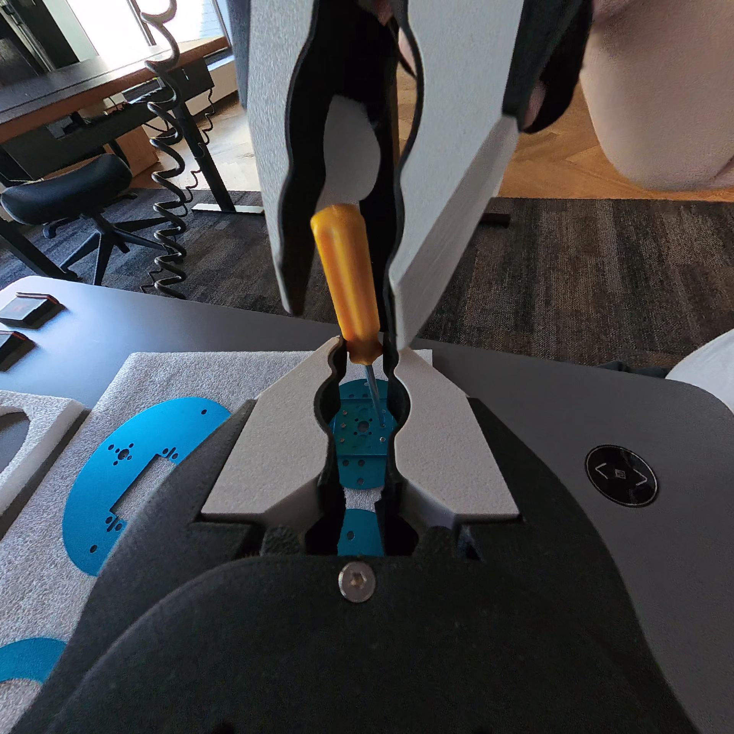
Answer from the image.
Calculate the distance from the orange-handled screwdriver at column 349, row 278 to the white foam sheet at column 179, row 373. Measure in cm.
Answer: 23.1 cm
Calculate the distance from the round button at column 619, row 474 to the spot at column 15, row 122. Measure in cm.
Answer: 146.2 cm
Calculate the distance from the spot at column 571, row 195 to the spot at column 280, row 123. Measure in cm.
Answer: 205.5 cm
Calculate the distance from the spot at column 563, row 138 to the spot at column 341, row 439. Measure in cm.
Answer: 270.9 cm
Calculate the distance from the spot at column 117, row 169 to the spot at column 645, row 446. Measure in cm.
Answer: 204.2 cm
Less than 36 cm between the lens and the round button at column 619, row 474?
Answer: yes
